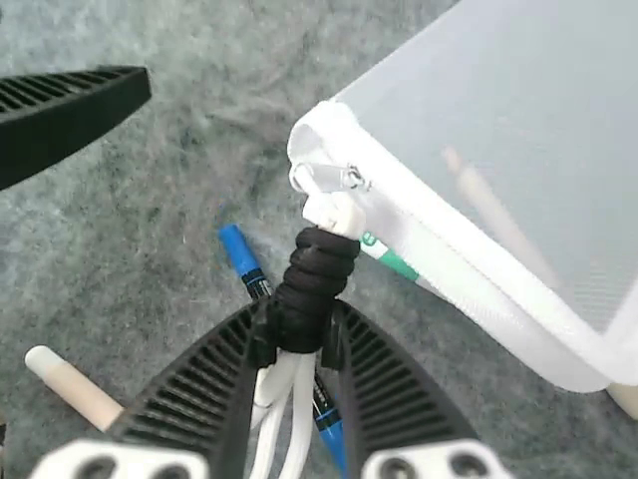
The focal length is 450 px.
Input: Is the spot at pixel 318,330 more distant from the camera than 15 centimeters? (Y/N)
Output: N.
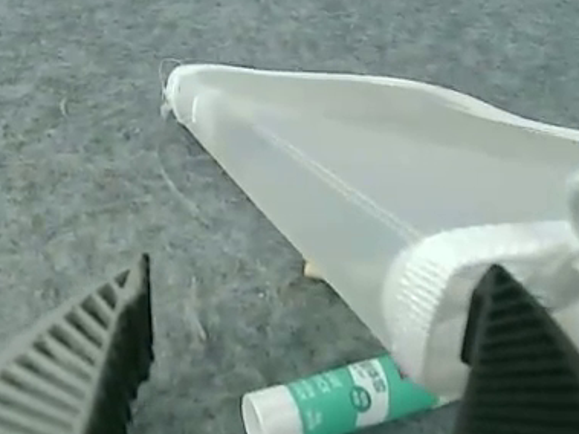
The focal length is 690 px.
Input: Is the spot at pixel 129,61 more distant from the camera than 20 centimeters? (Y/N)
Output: Y.
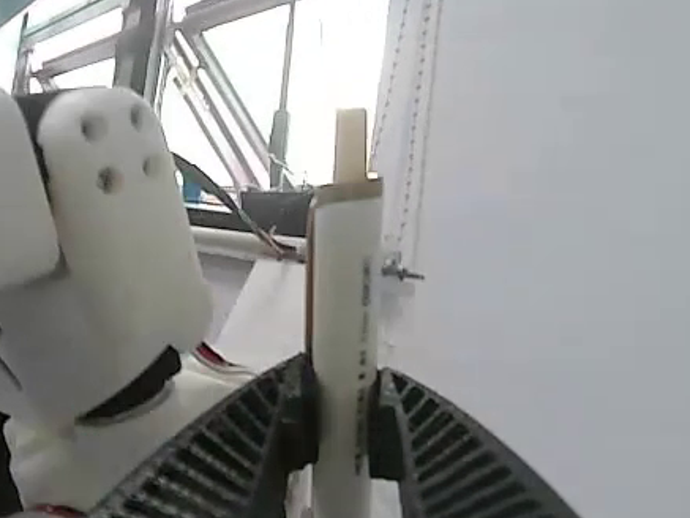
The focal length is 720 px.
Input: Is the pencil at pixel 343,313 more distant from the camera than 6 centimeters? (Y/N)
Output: Y.
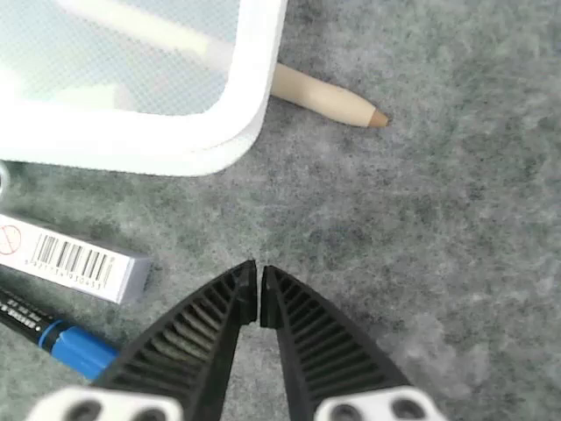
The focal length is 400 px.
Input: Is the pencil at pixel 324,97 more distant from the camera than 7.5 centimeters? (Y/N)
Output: Y.
